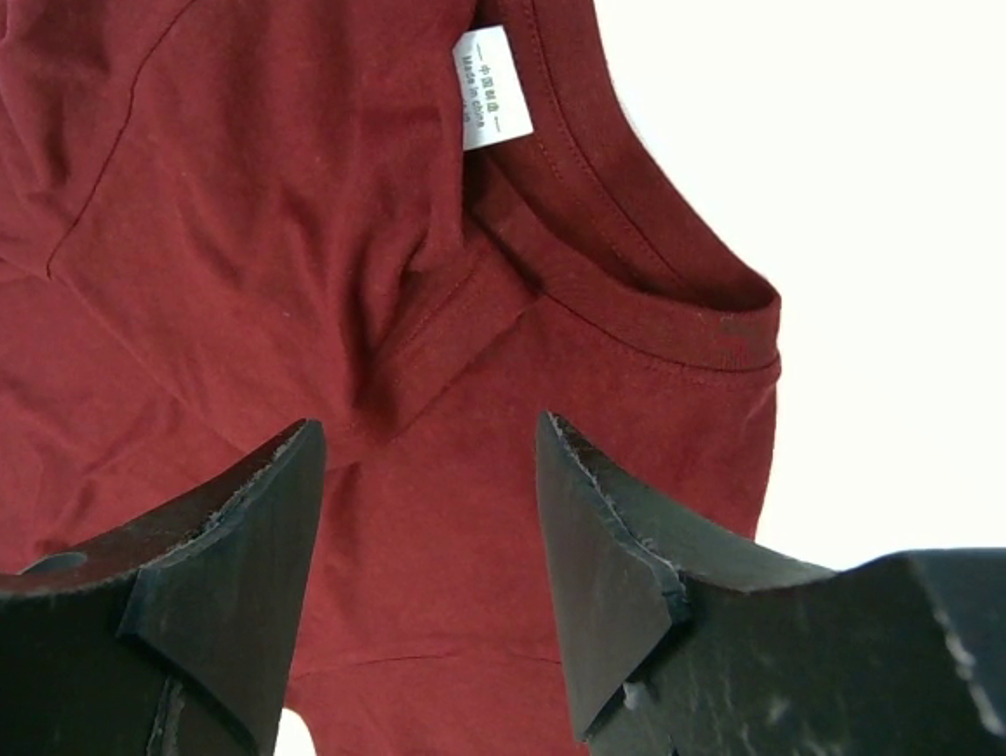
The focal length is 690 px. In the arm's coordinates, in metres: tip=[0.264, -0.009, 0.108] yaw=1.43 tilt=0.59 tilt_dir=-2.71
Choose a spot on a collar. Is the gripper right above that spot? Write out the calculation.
Collar: at (641, 269)
Going straight down, the gripper lands at: (519, 315)
Offset right in the picture: about 0.035 m
Offset up in the picture: about 0.018 m
Picture right, in the arm's axes = (cos(yaw), sin(yaw)) = (cos(1.43), sin(1.43)) = (0.140, 0.990)
Picture up, in the arm's axes = (-sin(yaw), cos(yaw)) = (-0.990, 0.140)
Move = offset right * picture right + offset up * picture up = 0.035 * (0.140, 0.990) + 0.018 * (-0.990, 0.140) = (-0.013, 0.037) m
New position = tip + move = (0.264, -0.009) + (-0.013, 0.037) = (0.251, 0.028) m
Length of the move = sqrt((-0.013)^2 + 0.037^2) = 0.039 m
Lined up (within 0.02 m)? 0.039 >= 0.02, so no
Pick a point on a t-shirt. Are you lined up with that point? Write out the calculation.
T-shirt: at (241, 182)
Going straight down, the gripper lands at: (519, 315)
Offset right in the picture: about -0.092 m
Offset up in the picture: about 0.039 m
Picture right, in the arm's axes = (cos(yaw), sin(yaw)) = (cos(1.43), sin(1.43)) = (0.140, 0.990)
Picture up, in the arm's axes = (-sin(yaw), cos(yaw)) = (-0.990, 0.140)
Move = offset right * picture right + offset up * picture up = -0.092 * (0.140, 0.990) + 0.039 * (-0.990, 0.140) = (-0.051, -0.086) m
New position = tip + move = (0.264, -0.009) + (-0.051, -0.086) = (0.213, -0.095) m
Length of the move = sqrt((-0.051)^2 + (-0.086)^2) = 0.100 m
Lined up (within 0.02 m)? 0.100 >= 0.02, so no
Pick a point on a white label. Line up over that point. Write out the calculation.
White label: at (493, 89)
Going straight down, the gripper lands at: (519, 315)
Offset right in the picture: about -0.009 m
Offset up in the picture: about 0.067 m
Picture right, in the arm's axes = (cos(yaw), sin(yaw)) = (cos(1.43), sin(1.43)) = (0.140, 0.990)
Picture up, in the arm's axes = (-sin(yaw), cos(yaw)) = (-0.990, 0.140)
Move = offset right * picture right + offset up * picture up = -0.009 * (0.140, 0.990) + 0.067 * (-0.990, 0.140) = (-0.068, 0.000) m
New position = tip + move = (0.264, -0.009) + (-0.068, 0.000) = (0.196, -0.009) m
Length of the move = sqrt((-0.068)^2 + 0.000^2) = 0.068 m
Lined up to begin with (within 0.02 m)? 0.068 >= 0.02, so no
